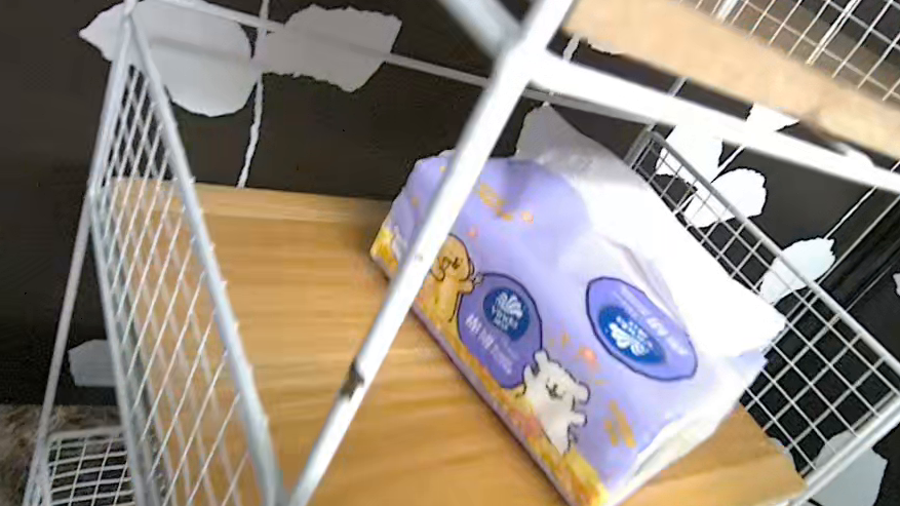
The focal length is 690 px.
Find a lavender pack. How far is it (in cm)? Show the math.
Position in the image: (572, 327)
Edges: (492, 409), (677, 219)
Span in the image = sqrt((677 - 492)^2 + (409 - 219)^2) = 265 px
Real span: about 9.7 cm
Depth = focal length * real span / span in the image = 690 * 9.7 / 265 = 25.3 cm
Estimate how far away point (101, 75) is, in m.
0.377
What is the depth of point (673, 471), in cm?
29.6
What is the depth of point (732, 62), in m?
0.100
